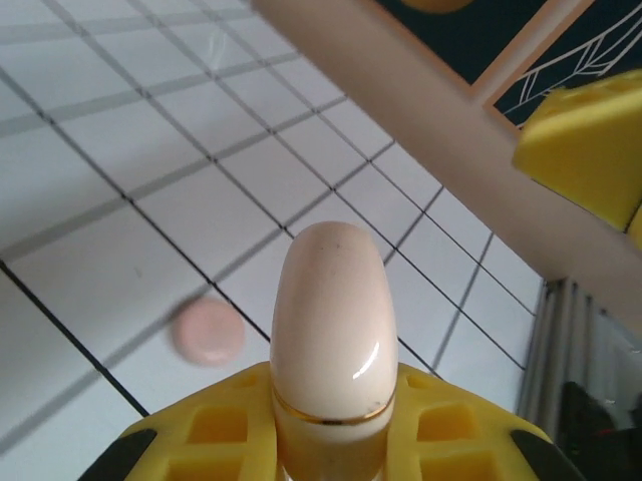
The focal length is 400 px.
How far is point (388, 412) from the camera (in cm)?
6.4
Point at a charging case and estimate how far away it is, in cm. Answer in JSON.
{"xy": [333, 312], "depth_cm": 6.4}
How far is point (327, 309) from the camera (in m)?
0.06
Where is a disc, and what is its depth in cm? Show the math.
Location: (208, 329)
Endpoints: (184, 309), (234, 359)
Apparent size = √((234 - 184)² + (359 - 309)²) = 71 px
Physical size ≈ 5.1 cm
Distance = focal length × physical size / apparent size = 400 × 5.1 / 71 = 28.7 cm
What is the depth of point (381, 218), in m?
0.48
